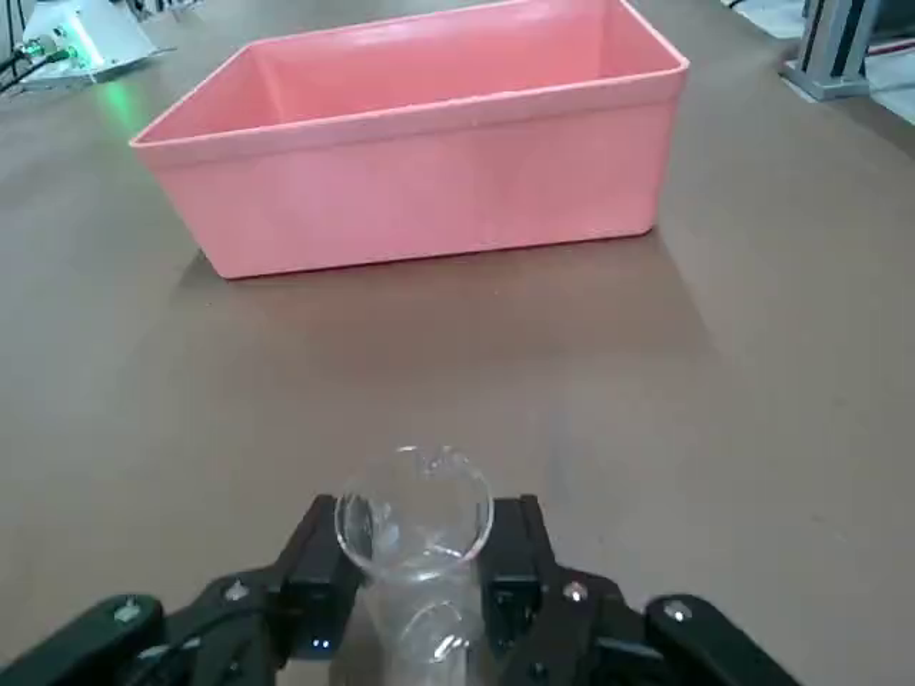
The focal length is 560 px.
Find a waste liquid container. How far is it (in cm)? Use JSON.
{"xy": [431, 173], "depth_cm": 32.6}
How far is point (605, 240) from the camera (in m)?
0.363
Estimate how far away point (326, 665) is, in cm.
19.0
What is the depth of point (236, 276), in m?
0.384
